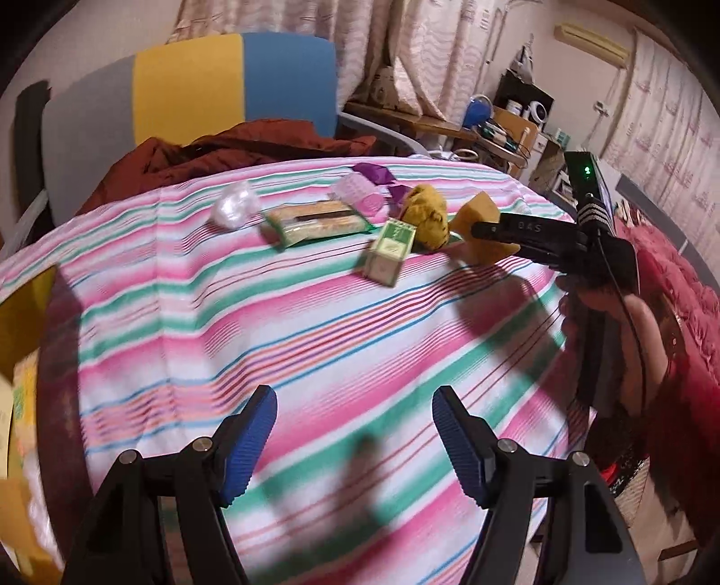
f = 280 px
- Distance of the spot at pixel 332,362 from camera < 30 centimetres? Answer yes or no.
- yes
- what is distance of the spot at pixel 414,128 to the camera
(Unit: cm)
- Somewhere near 87.1 centimetres.
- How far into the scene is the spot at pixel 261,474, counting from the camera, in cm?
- That's 12.8 centimetres.
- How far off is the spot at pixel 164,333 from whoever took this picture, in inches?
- Approximately 6.6 inches.
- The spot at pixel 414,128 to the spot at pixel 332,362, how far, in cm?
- ~104.4 centimetres
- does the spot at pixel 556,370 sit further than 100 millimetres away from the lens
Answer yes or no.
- yes
